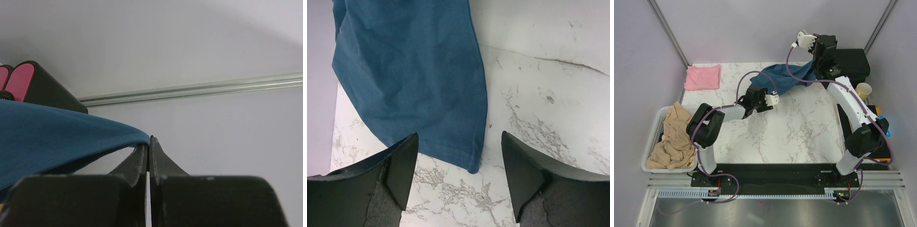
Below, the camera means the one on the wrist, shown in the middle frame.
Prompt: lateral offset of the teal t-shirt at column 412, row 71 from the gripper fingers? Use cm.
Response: left by 4.9 centimeters

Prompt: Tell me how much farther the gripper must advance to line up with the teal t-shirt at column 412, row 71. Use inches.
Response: 2.9 inches

